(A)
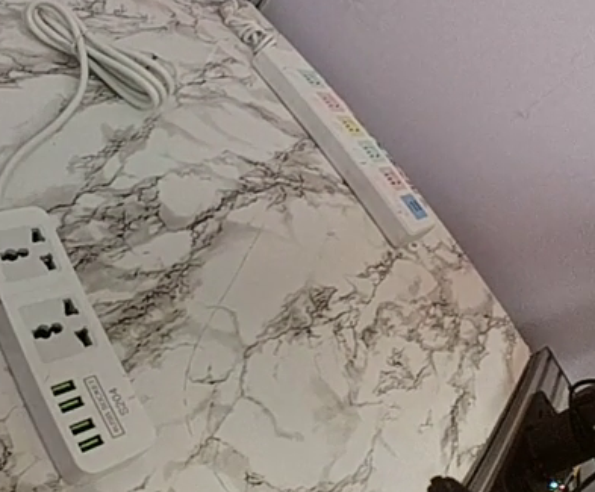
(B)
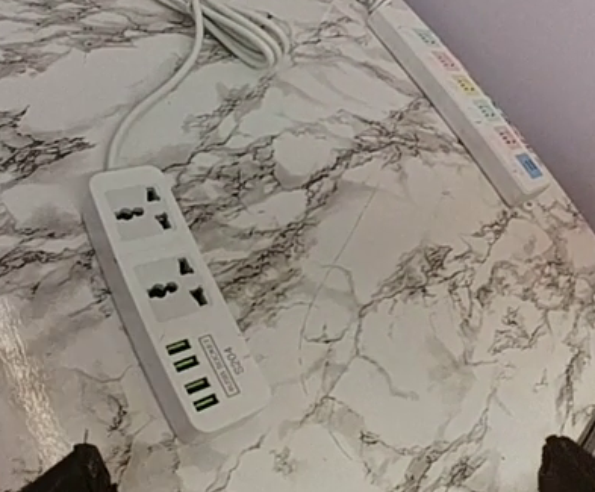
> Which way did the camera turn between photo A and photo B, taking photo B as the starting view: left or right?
right
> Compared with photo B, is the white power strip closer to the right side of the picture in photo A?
no
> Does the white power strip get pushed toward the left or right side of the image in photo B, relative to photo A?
right
